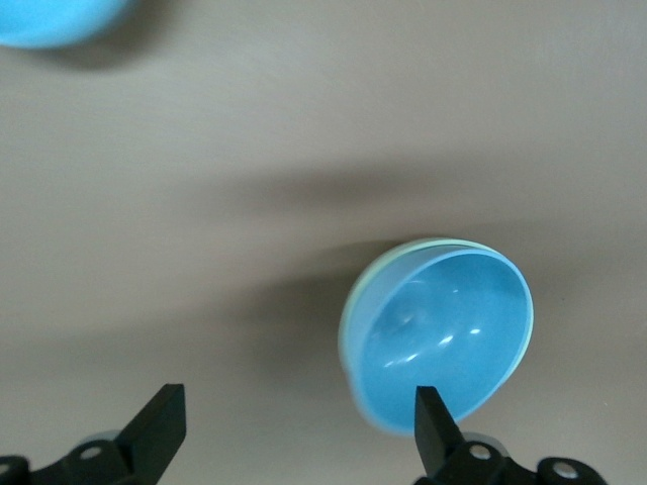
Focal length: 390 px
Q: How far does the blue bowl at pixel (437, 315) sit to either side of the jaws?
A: Right by 9.8 cm
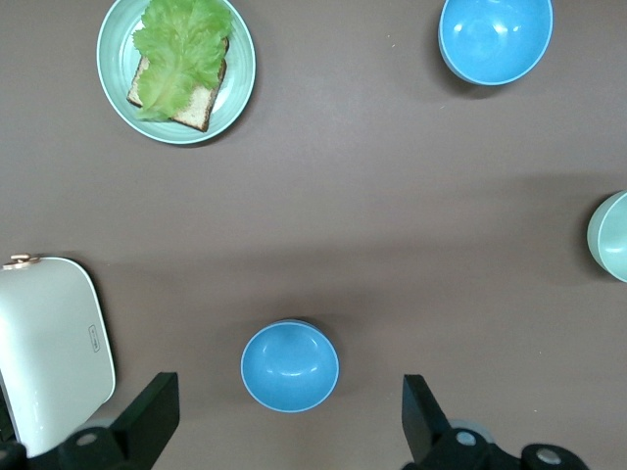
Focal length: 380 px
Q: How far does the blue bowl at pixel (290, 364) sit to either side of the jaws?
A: Left by 2.9 cm
